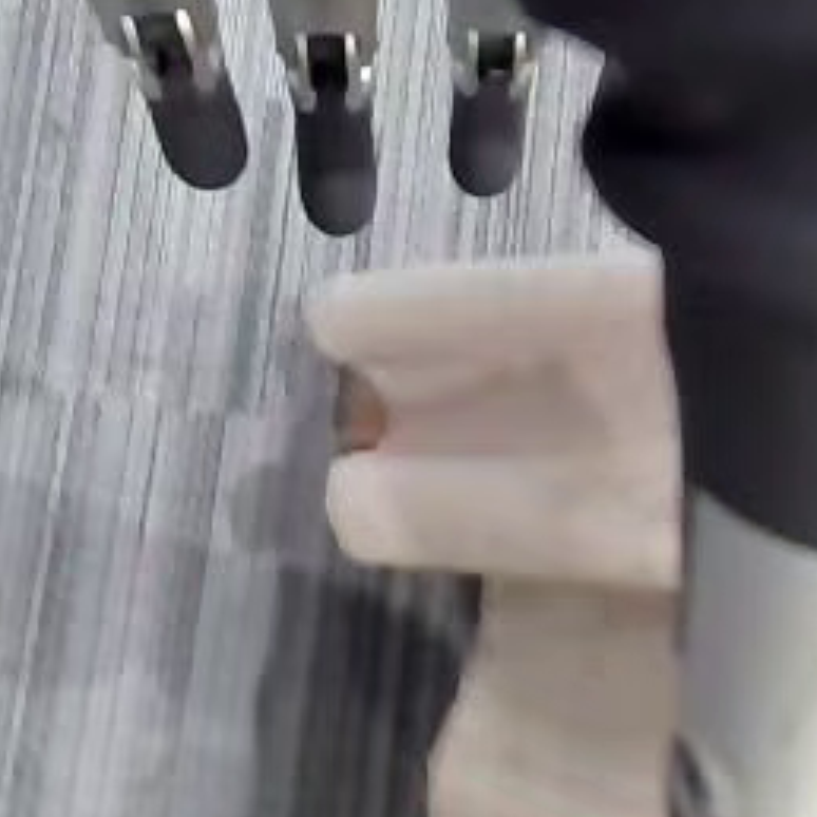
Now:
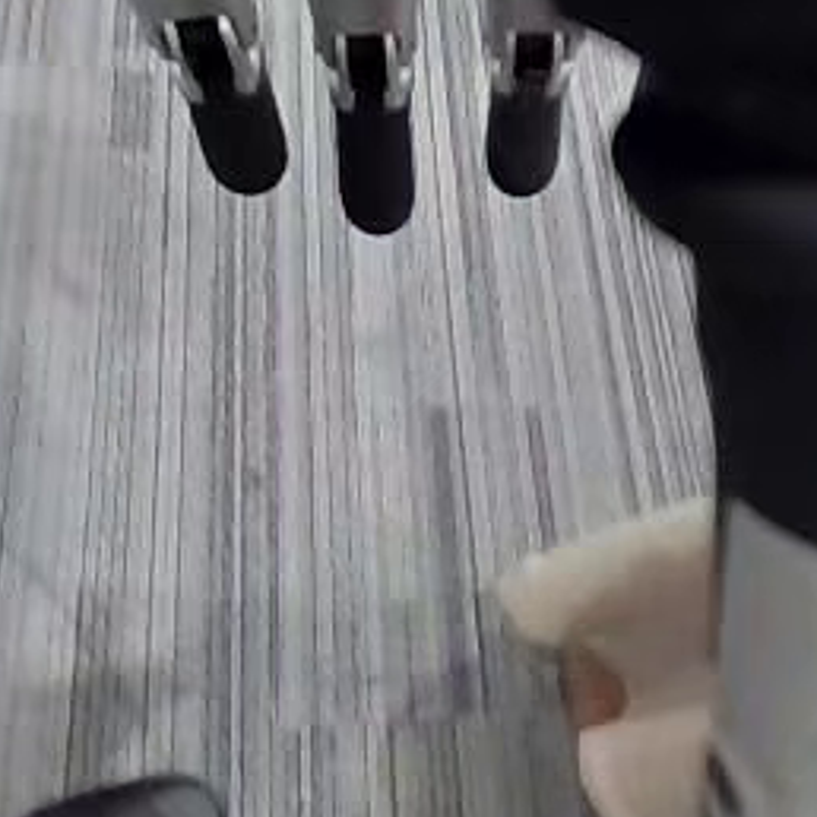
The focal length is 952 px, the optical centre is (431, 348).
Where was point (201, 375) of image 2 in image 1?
[11, 2]
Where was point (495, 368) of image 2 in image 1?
hidden
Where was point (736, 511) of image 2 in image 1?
on the gripper
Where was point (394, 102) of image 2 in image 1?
on the gripper
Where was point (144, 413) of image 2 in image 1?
out of view
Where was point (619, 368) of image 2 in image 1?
hidden
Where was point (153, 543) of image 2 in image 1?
out of view
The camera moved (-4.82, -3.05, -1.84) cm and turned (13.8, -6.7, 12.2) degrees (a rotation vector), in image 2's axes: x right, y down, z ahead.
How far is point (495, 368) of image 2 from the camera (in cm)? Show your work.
Same point in image 1: hidden, so can't triangulate
Estimated depth ≈ 70.1 cm
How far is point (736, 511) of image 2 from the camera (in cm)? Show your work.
Same point in image 1: it moves with the camera, so can't triangulate
Estimated depth ≈ 6.7 cm
